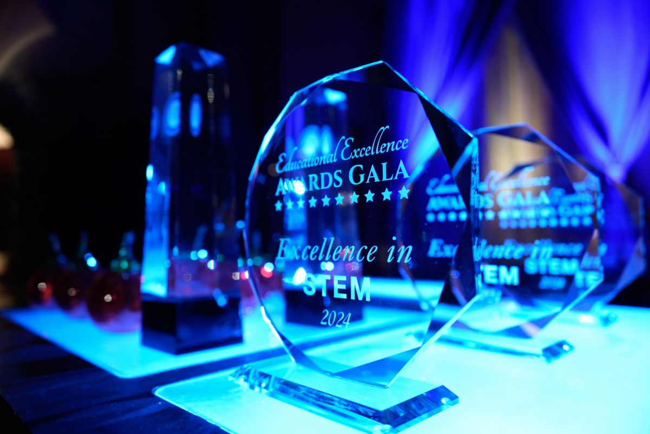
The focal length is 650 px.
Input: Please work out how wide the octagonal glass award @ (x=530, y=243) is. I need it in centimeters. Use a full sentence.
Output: Side to side, the width of the octagonal glass award @ (x=530, y=243) is about 14.1 centimeters.
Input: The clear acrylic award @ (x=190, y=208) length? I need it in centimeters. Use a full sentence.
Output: End to end, the clear acrylic award @ (x=190, y=208) spans about 25.2 centimeters.
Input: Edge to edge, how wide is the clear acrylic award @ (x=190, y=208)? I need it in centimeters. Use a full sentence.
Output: The width across the clear acrylic award @ (x=190, y=208) works out to 7.3 centimeters.
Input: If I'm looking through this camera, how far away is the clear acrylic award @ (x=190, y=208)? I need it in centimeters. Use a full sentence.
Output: As far as I can tell, the clear acrylic award @ (x=190, y=208) is 53.5 centimeters from the camera.
